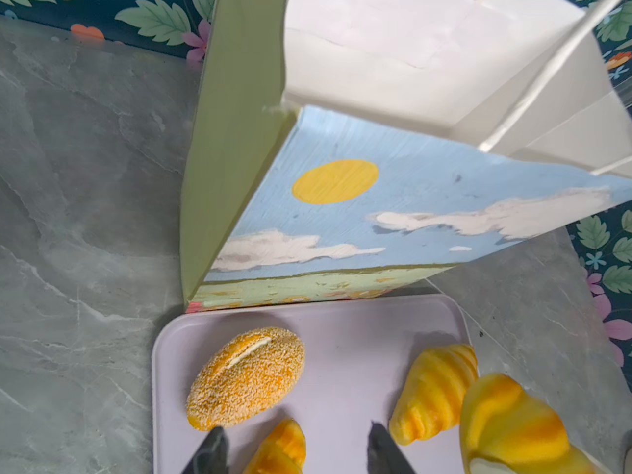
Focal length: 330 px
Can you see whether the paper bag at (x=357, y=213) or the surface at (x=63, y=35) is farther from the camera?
the surface at (x=63, y=35)
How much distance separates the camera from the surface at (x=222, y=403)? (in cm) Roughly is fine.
About 25 cm from the camera.
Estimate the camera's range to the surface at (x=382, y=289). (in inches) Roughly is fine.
About 14 in from the camera.
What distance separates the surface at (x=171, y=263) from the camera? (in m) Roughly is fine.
Around 0.31 m.
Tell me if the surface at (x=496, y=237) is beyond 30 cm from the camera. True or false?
false
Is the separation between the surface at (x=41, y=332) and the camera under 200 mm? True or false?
false
